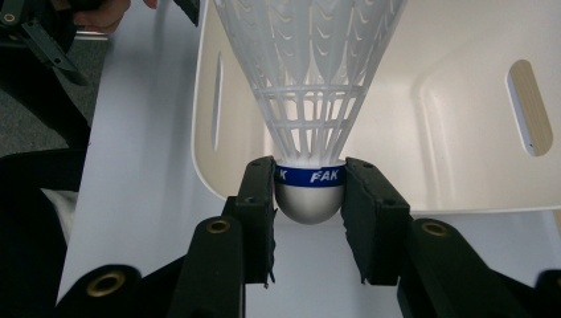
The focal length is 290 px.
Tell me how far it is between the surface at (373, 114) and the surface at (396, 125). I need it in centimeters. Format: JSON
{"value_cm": 2.8}
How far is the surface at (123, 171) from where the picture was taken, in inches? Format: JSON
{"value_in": 12.0}
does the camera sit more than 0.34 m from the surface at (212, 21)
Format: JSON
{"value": false}
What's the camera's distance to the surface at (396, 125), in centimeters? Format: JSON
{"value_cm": 33.2}
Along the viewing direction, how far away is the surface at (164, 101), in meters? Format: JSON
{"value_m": 0.331}
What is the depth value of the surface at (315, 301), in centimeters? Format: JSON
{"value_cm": 27.4}
